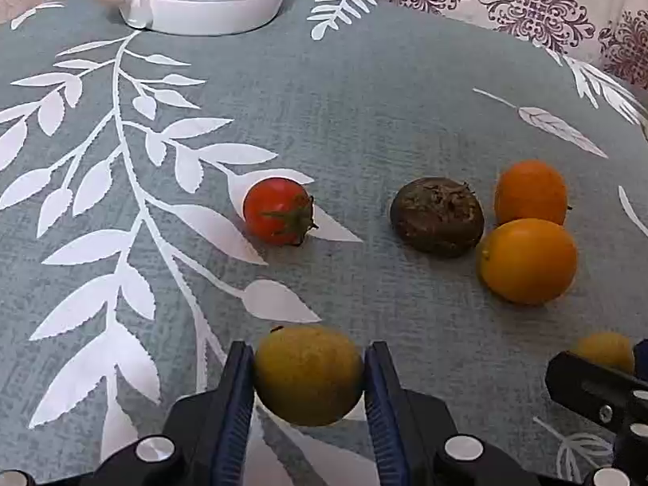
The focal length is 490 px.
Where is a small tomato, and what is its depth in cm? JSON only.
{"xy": [276, 204], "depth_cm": 18.7}
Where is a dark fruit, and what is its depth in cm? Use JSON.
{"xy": [436, 214], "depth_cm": 20.1}
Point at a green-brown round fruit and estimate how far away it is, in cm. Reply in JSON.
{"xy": [308, 373], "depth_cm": 11.0}
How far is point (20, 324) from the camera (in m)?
0.146
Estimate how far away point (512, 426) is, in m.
0.149
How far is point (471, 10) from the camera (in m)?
0.518
